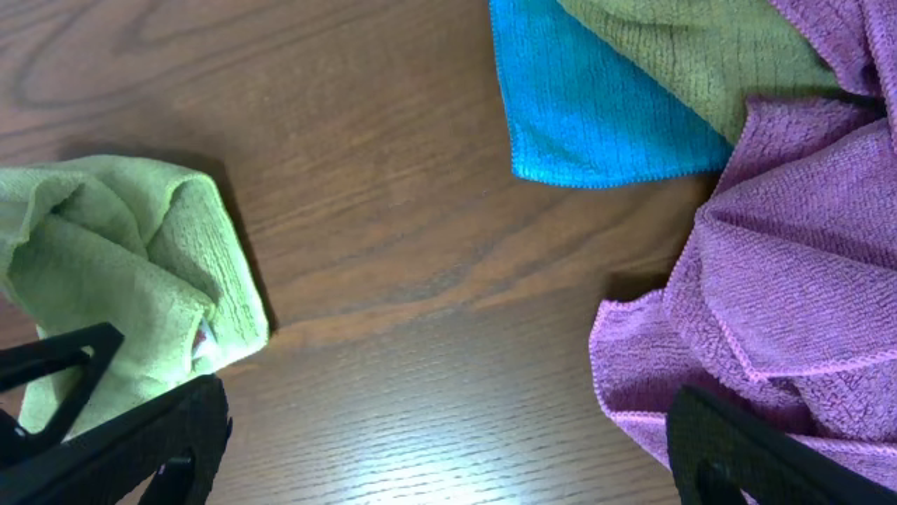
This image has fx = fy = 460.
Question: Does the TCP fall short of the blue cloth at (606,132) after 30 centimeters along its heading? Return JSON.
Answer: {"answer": false}

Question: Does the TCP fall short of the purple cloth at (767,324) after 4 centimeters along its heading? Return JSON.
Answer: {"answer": true}

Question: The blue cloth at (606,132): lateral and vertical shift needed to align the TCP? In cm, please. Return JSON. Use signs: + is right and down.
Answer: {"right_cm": 8.3, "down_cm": -2.9}

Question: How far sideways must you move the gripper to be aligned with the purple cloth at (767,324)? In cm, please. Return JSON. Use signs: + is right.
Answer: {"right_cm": 13.4}

